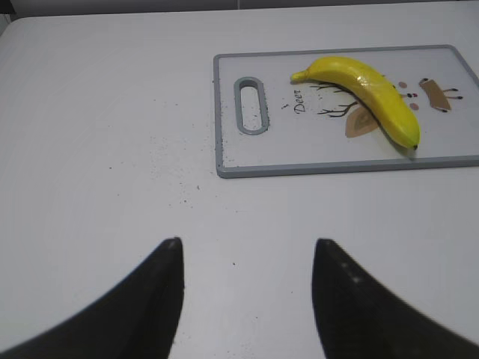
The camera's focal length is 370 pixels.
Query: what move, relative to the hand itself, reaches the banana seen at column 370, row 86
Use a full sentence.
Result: In the end effector's own frame, reaching the banana seen at column 370, row 86 takes a move of 152 mm right, 10 mm up and 356 mm forward.
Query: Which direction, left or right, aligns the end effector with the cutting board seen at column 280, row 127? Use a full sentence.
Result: In this image, the cutting board seen at column 280, row 127 sits on the gripper's right.
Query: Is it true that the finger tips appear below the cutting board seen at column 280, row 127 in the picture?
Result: Yes.
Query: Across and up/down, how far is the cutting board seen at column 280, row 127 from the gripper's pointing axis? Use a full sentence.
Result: In the tool frame, pointing the fingers straight at the cutting board seen at column 280, row 127 calls for a shift of 44 mm right and 38 mm down.
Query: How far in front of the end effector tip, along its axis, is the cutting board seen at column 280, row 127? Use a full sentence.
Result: Moving straight along its axis, the tool tip reaches the level of the cutting board seen at column 280, row 127 after 344 mm.
